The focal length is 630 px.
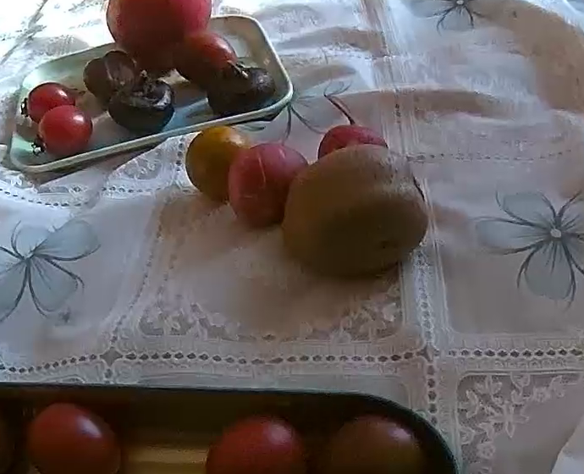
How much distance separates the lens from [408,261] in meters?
0.277

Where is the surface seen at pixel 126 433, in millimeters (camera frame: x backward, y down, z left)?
(-225, 74, 62)

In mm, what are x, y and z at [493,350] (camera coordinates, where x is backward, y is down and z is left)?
(-240, 43, -81)

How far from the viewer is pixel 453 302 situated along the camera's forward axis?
0.258 m

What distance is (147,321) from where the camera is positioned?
264 mm

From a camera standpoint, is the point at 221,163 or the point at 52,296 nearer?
the point at 52,296

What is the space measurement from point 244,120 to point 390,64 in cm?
10.5

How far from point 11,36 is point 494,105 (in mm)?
536

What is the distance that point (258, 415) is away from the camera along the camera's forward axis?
0.213 meters

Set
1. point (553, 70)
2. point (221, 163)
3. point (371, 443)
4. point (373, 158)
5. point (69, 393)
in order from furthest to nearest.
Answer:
point (553, 70) > point (221, 163) > point (373, 158) > point (69, 393) > point (371, 443)

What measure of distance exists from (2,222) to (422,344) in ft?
0.769

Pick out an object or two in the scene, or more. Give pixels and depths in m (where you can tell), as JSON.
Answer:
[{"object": "kiwi", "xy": [355, 211], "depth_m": 0.261}, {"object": "red tomato", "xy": [253, 466], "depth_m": 0.200}, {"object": "white lace cloth", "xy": [577, 156]}, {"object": "small orange", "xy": [215, 160], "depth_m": 0.321}, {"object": "pale green plate", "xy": [277, 92], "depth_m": 0.399}, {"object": "red apple", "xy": [158, 8], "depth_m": 0.406}]

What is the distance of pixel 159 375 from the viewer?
0.245 meters

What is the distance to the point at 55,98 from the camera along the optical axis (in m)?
0.398

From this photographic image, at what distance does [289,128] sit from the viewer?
36.2 centimetres

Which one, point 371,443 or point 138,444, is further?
point 138,444

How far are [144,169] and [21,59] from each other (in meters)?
0.270

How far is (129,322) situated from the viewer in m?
0.267
